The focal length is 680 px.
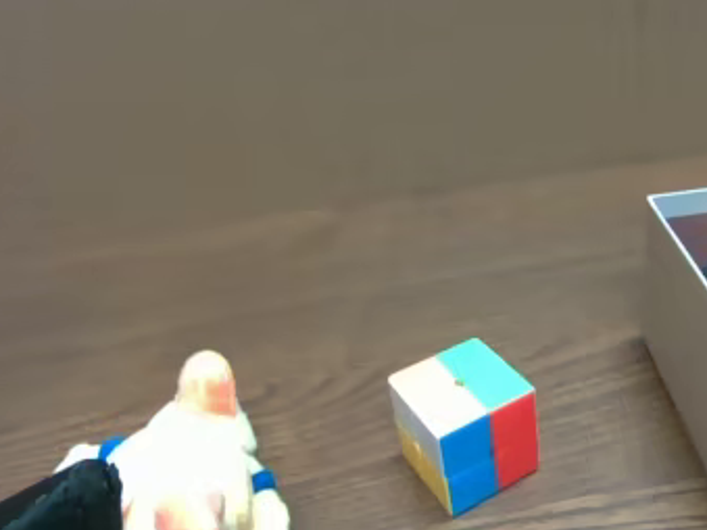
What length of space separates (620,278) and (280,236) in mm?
279

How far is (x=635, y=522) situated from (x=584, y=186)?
0.344 m

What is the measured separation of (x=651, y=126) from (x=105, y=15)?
0.462m

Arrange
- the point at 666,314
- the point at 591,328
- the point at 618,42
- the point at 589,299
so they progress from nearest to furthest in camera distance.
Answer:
the point at 666,314, the point at 591,328, the point at 589,299, the point at 618,42

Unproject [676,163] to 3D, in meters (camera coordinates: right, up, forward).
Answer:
(0.287, 0.090, 0.567)

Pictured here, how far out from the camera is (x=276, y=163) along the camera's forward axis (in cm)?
60.0

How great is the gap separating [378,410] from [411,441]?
5.8 centimetres

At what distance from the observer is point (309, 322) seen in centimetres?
45.4

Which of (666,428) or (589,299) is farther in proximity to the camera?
(589,299)

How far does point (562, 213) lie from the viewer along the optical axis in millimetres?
523

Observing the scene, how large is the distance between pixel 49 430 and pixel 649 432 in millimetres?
326

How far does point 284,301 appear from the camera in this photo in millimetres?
484

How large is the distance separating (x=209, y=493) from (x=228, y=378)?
7.8 centimetres

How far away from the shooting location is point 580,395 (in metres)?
0.344

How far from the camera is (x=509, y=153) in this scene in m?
0.594

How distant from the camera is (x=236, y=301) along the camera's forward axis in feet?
1.628

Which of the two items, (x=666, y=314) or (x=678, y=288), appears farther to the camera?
(x=666, y=314)

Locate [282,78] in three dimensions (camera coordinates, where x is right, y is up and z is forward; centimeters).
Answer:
(-5.6, 15.3, 56.5)

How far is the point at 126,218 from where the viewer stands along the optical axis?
62.6 centimetres

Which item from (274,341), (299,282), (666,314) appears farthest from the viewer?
(299,282)

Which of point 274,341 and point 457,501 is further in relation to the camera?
point 274,341

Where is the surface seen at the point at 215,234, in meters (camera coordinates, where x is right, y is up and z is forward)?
(-0.115, 0.026, 0.603)

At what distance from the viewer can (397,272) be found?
0.490 meters
